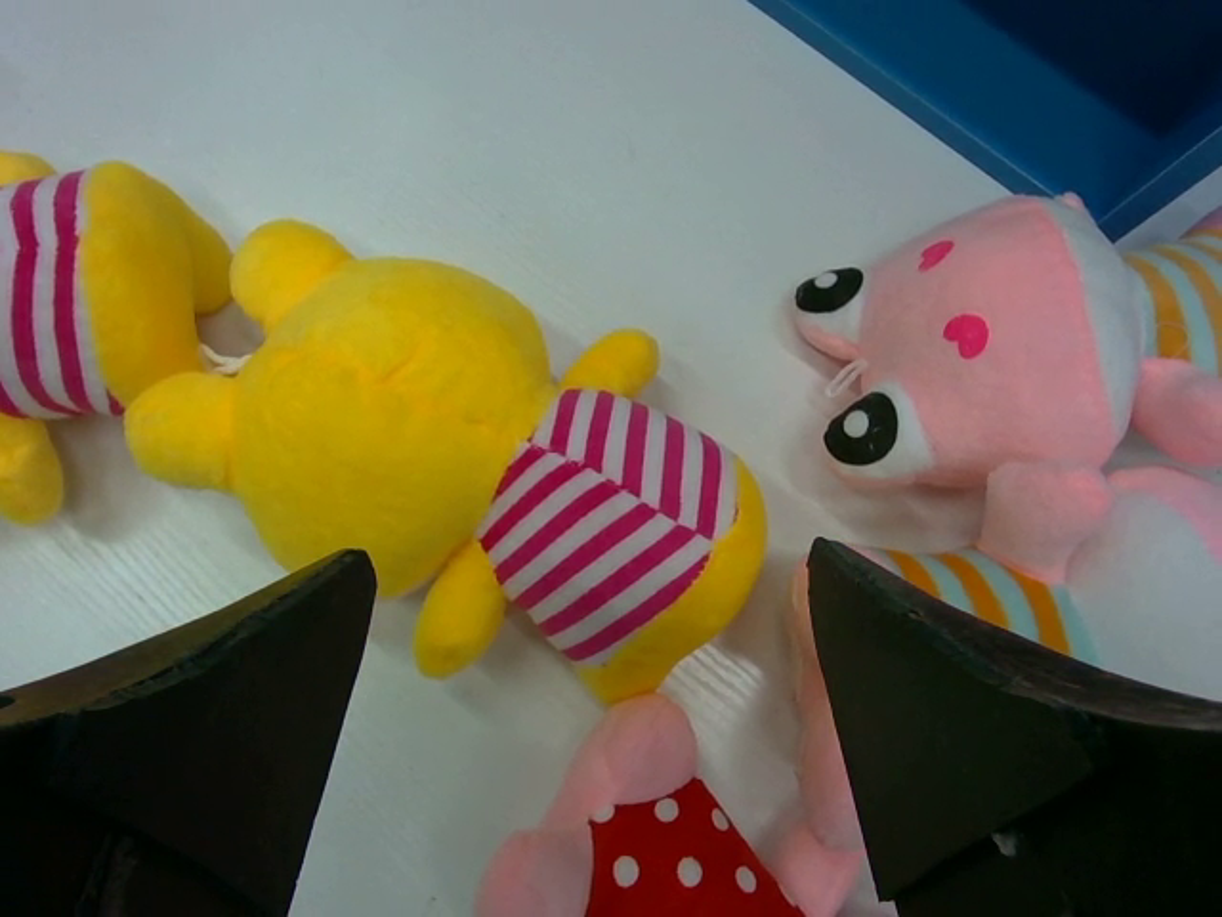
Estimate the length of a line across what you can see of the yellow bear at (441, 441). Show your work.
Real size ≈ 18.7 cm
Edge pixels: (248, 312), (720, 627)
Size in pixels = √((720 − 248)² + (627 − 312)²) = 567 px
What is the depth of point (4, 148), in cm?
32.0
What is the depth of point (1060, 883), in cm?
6.7
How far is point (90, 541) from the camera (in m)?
0.28
